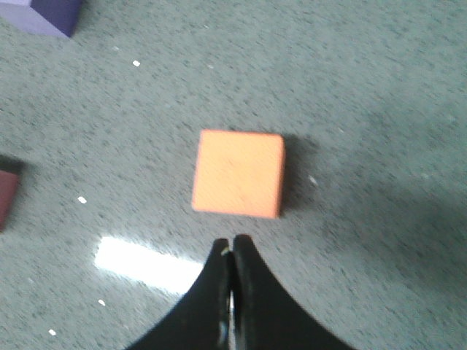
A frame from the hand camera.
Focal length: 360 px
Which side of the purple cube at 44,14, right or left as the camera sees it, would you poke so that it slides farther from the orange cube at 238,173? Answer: right
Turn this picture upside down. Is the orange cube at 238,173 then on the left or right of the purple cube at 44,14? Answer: left
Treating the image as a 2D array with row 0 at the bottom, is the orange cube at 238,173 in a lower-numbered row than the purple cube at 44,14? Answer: yes
